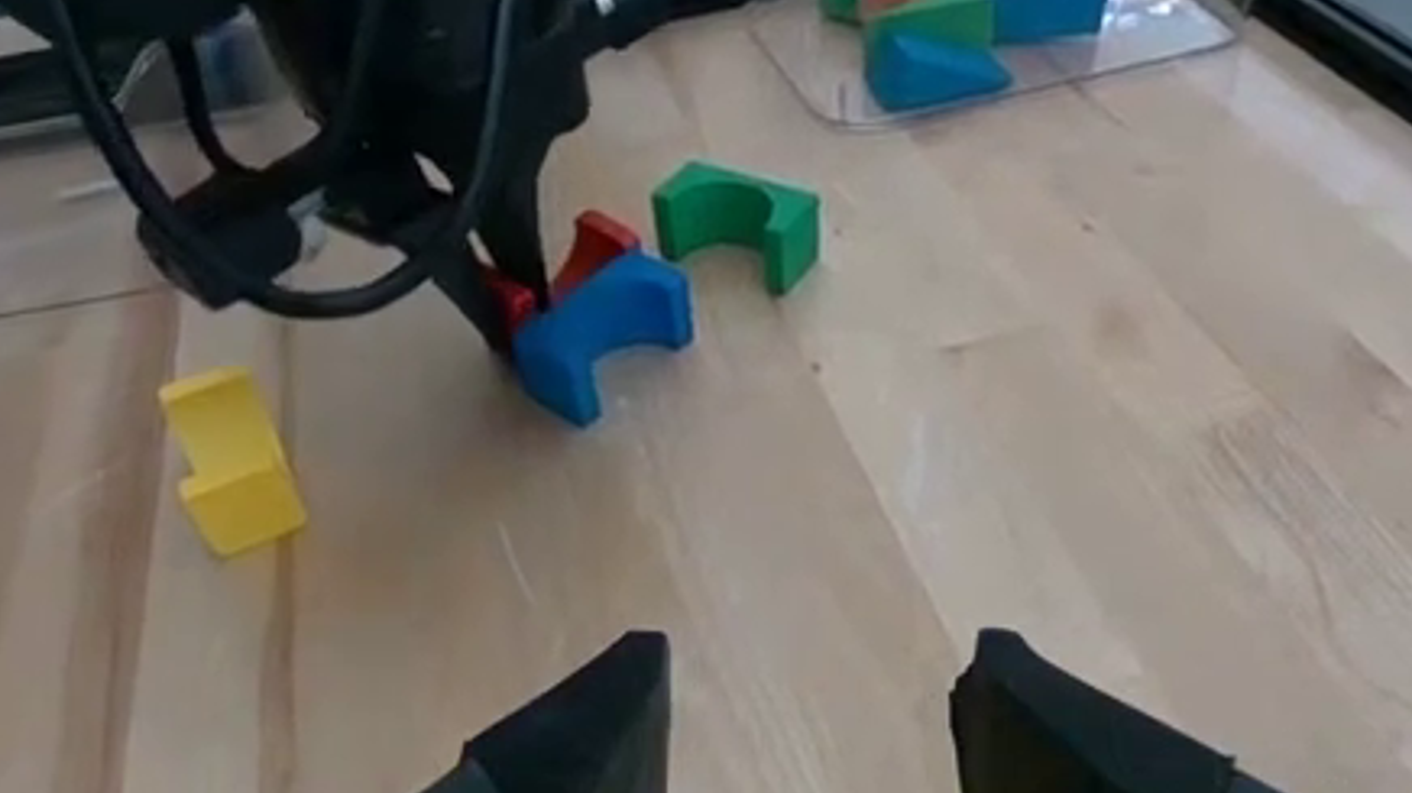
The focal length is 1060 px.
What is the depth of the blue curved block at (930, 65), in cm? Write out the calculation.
Real size: about 6.0 cm
Opposite edges: (866, 79), (990, 54)
Size in the image = sqrt((990 - 866)^2 + (79 - 54)^2) = 126 px
Depth = focal length * real size / size in the image = 1060 * 6.0 / 126 = 50.5 cm
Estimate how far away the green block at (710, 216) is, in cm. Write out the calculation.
Real size: about 6.9 cm
Opposite edges: (652, 197), (817, 252)
Size in the image = sqrt((817 - 652)^2 + (252 - 197)^2) = 174 px
Depth = focal length * real size / size in the image = 1060 * 6.9 / 174 = 42.0 cm
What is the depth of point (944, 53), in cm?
49.6
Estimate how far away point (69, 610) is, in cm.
33.2
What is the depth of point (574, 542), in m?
0.335
